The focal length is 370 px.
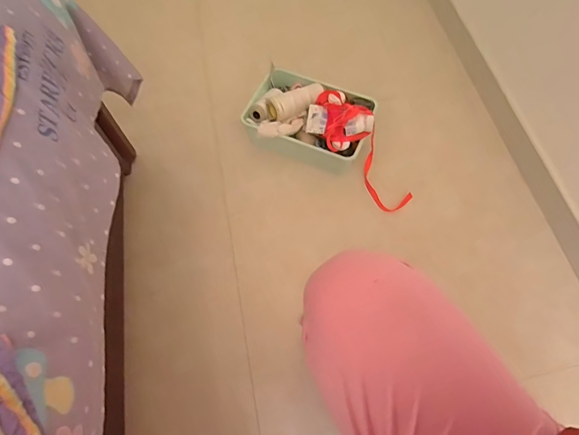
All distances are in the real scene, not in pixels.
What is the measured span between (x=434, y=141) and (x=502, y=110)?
20.7 centimetres

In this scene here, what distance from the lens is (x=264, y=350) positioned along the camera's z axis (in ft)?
2.684

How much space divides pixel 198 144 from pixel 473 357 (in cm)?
87.9

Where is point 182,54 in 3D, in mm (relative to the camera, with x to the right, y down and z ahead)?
(-335, -510, 1189)

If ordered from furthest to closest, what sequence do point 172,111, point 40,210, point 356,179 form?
point 172,111, point 356,179, point 40,210

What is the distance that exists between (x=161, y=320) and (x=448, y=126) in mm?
915

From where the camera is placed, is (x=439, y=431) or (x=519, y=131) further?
(x=519, y=131)

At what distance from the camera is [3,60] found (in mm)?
474

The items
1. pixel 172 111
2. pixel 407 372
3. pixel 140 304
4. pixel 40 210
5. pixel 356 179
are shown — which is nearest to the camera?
pixel 407 372

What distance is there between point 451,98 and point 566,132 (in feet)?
1.170

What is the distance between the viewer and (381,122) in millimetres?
1080

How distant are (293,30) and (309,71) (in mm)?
162

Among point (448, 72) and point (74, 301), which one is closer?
point (74, 301)

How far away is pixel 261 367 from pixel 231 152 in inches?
21.54

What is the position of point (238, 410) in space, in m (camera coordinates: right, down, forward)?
(-0.106, 0.409, 0.799)

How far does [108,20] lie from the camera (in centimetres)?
133.5

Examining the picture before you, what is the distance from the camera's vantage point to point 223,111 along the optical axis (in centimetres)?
106.9

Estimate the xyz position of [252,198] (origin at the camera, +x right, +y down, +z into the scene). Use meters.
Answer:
(-0.094, -0.048, 0.963)

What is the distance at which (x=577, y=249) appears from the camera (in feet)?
2.738

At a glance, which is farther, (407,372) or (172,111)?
(172,111)

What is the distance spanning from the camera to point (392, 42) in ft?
3.883

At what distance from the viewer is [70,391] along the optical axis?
0.417 m

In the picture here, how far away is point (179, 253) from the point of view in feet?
2.958
